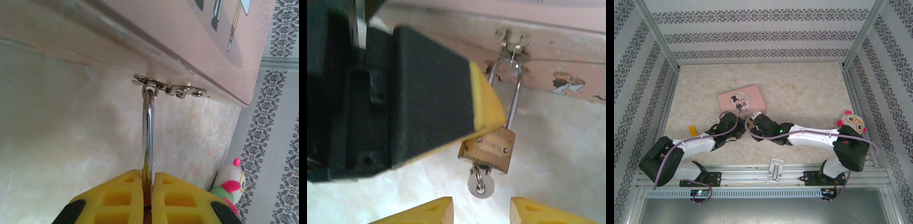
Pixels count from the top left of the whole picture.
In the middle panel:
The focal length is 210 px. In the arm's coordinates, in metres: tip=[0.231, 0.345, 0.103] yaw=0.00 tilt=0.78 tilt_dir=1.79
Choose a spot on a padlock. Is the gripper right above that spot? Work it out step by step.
Padlock: pixel (488, 149)
Where the gripper would land: (504, 201)
Offset right in the picture ≈ 0.000 m
Offset up in the picture ≈ 0.029 m
Picture right, in the arm's axes = (cos(yaw), sin(yaw)) = (cos(0.00), sin(0.00)) = (1.000, 0.000)
Picture up, in the arm's axes = (-sin(yaw), cos(yaw)) = (0.000, 1.000)
Move = offset right × picture right + offset up × picture up = 0.000 × (1.000, 0.000) + 0.029 × (0.000, 1.000) = (0.000, 0.029) m
Target = tip + move = (0.231, 0.345) + (0.000, 0.029) = (0.231, 0.374) m
Distance to move = √(0.000² + 0.029²) = 0.029 m
Lined up (within 0.02 m)? 0.029 ≥ 0.02, so no
